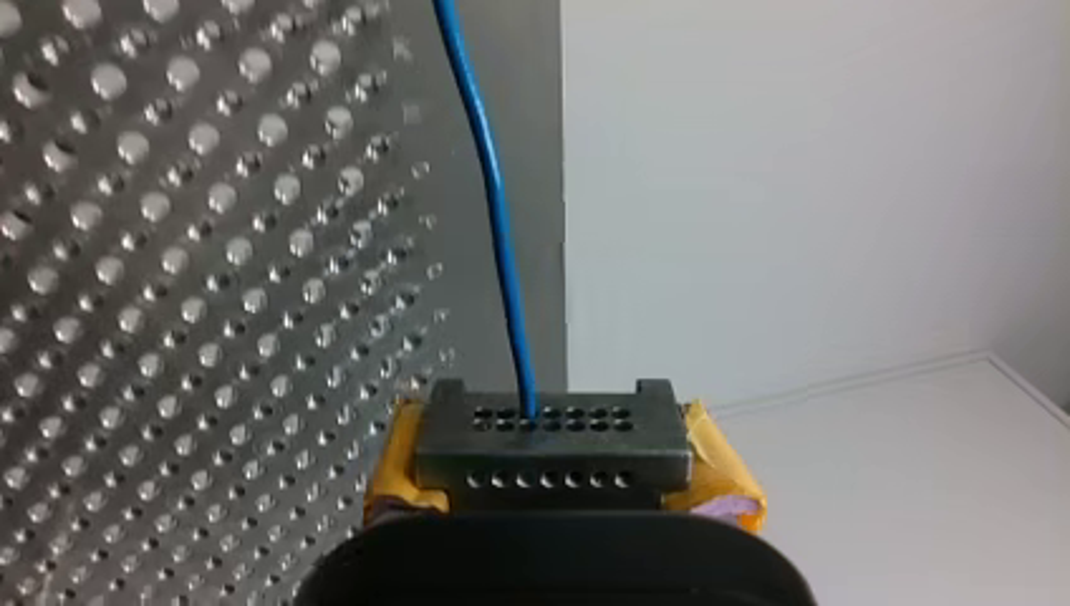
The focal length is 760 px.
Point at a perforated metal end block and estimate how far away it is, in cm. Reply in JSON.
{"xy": [599, 455], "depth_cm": 11.1}
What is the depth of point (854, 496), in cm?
116.2
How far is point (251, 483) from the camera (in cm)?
31.4
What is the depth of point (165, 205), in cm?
24.0
